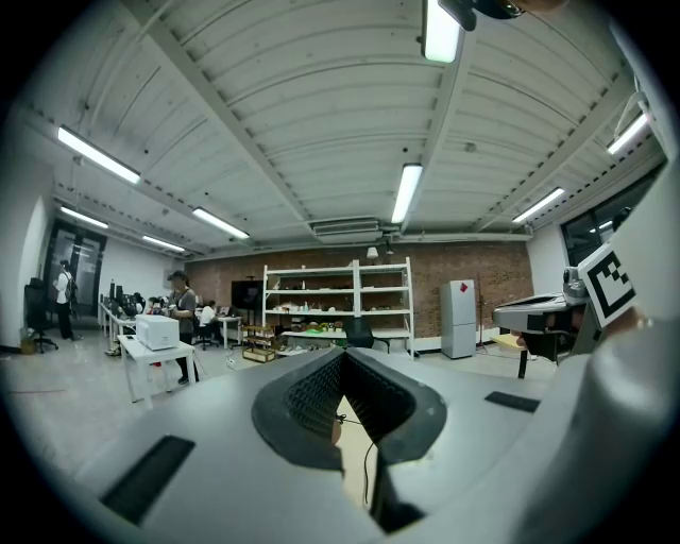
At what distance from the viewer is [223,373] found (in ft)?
6.278

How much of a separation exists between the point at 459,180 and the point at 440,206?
0.748 meters

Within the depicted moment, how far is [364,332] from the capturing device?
234.1 cm

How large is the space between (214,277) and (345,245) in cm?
399.2

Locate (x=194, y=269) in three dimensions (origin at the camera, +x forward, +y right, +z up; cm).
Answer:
(426.5, -484.6, 3.9)

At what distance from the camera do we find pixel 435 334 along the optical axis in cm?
296.8

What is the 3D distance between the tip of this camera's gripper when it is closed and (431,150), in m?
1.920

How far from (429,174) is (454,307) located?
7.575ft

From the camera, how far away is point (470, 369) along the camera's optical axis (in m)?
1.885

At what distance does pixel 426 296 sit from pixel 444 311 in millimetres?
483

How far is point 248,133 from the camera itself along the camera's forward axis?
1177 millimetres

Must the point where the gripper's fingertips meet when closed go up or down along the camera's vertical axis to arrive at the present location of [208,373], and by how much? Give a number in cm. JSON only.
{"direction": "down", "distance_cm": 154.2}

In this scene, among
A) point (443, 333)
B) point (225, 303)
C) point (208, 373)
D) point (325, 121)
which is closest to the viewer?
point (325, 121)

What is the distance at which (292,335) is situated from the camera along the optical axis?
2906 millimetres

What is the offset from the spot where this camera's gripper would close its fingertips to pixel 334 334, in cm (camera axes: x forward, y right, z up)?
(270.8, -12.7, -111.4)

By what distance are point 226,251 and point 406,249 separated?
4861 mm

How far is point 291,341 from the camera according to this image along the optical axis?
3110 mm

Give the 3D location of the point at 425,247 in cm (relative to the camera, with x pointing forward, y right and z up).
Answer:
(335.4, 191.2, 53.1)

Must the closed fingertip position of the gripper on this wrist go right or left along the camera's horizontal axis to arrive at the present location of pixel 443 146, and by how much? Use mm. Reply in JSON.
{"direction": "right", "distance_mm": 1143}

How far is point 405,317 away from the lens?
3.043 m

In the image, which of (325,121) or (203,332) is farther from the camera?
(203,332)

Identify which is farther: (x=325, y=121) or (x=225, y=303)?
(x=225, y=303)

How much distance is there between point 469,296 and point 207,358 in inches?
199.88

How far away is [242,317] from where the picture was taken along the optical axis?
353.6 cm

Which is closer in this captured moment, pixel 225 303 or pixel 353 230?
pixel 353 230

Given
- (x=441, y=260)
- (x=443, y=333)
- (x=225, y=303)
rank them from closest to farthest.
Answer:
(x=443, y=333)
(x=441, y=260)
(x=225, y=303)

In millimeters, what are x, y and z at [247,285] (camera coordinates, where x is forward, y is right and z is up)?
(3511, -2234, -354)
